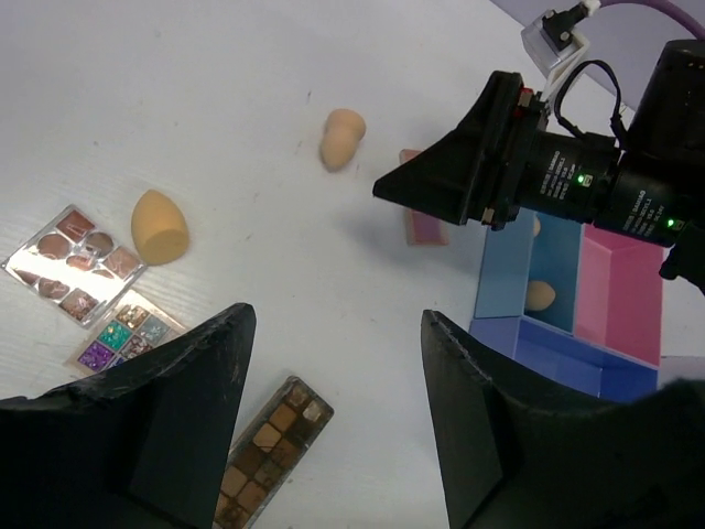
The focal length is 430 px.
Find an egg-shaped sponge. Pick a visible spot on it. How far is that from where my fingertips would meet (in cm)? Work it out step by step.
Where the fingertips would meet: at (334, 317), depth ≈ 14.9 cm
Egg-shaped sponge: at (160, 228), depth ≈ 31.8 cm
Forward = object depth - fingertip depth = 31.8 - 14.9 = 16.9 cm
Right of the fingertips ≈ -13.6 cm
Down from the fingertips ≈ -4.6 cm
Straight-line distance = √(forward² + right² + down²) = √(16.9² + (-13.6)² + (-4.6)²) = 22.2 cm
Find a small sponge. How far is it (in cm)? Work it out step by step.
Pixel: (540, 293)
Edges: (540, 281), (540, 311)
Apparent size = 311 - 281 = 30 px
Actual size ≈ 3.2 cm
Depth = focal length · actual size / apparent size = 430 · 3.2 / 30 = 45.9 cm
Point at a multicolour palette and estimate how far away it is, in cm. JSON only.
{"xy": [122, 334], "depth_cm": 32.8}
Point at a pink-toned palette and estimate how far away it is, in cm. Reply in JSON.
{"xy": [72, 266], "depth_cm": 31.9}
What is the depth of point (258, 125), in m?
0.403
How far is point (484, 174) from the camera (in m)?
0.289
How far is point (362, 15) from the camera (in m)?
0.473
